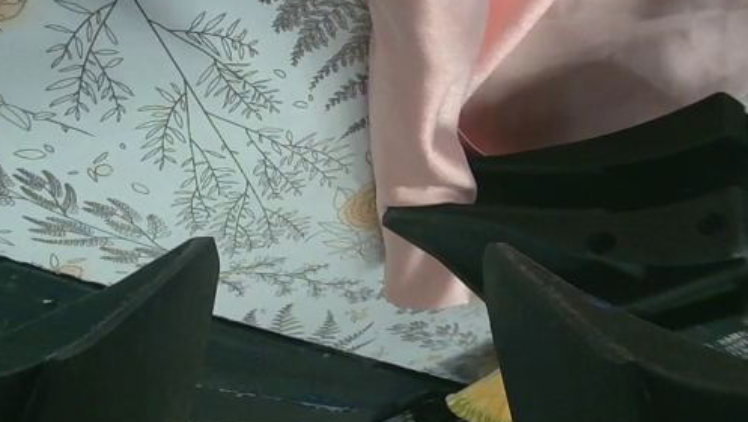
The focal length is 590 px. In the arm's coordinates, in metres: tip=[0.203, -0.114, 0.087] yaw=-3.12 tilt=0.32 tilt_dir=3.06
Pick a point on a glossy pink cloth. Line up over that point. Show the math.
Glossy pink cloth: at (667, 9)
Going straight down, the gripper lands at: (280, 69)
Gap right in the image ≈ 0.146 m
Gap up in the image ≈ -0.004 m
Image right, in the arm's axes = (cos(yaw), sin(yaw)) = (cos(-3.12), sin(-3.12)) = (-1.000, -0.022)
Image up, in the arm's axes = (-sin(yaw), cos(yaw)) = (0.022, -1.000)
Move = gap right · image right + gap up · image up = 0.146 · (-1.000, -0.022) + (-0.004) · (0.022, -1.000) = (-0.146, 0.001) m
New position = tip + move = (0.203, -0.114) + (-0.146, 0.001) = (0.057, -0.113) m
Length of the move = √((-0.146)² + 0.001²) = 0.146 m
Already lined up (within 0.02 m)? 0.146 ≥ 0.02, so no
